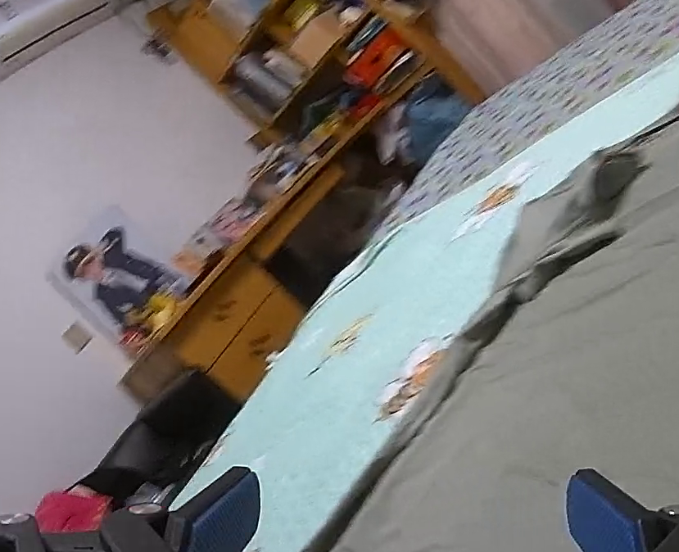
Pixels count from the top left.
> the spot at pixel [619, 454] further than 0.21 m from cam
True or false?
true
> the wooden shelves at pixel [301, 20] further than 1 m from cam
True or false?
true
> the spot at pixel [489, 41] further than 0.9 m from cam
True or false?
true
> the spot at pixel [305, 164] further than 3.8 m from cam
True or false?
false
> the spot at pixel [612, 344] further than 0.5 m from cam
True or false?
false
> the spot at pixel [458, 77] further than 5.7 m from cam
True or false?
false
